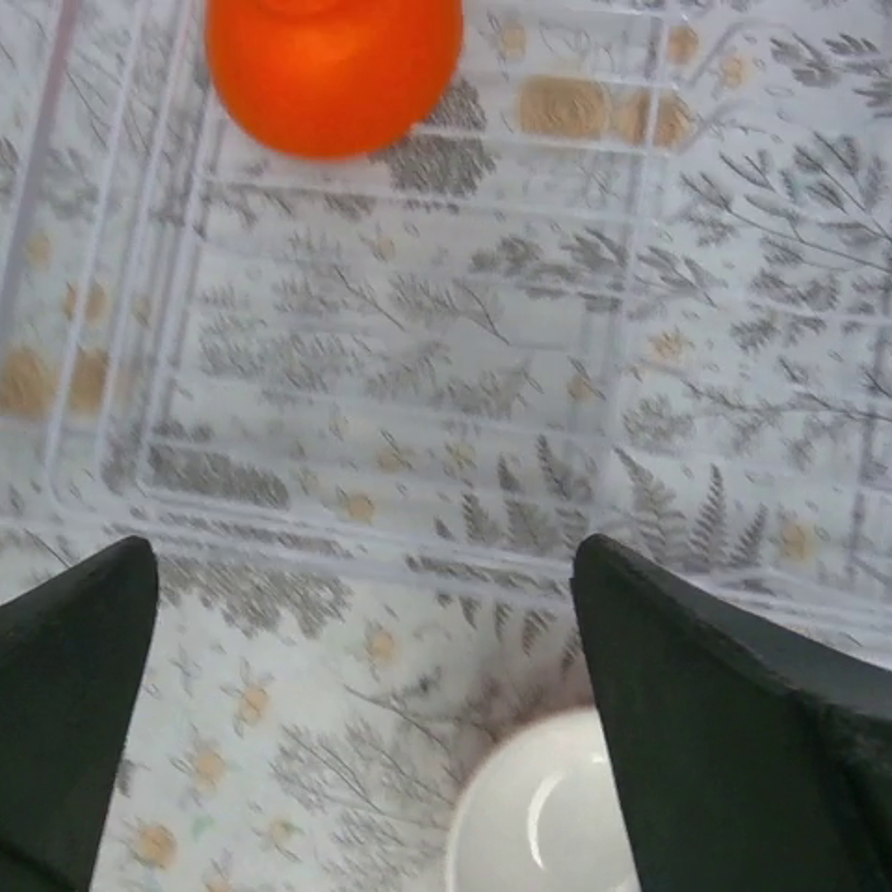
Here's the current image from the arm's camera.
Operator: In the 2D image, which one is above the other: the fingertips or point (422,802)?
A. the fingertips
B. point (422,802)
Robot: A.
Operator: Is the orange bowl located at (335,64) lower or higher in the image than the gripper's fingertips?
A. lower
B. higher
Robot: B.
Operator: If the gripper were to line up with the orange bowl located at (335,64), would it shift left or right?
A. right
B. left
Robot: B.
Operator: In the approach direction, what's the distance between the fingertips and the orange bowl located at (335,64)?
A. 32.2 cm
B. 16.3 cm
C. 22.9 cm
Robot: C.
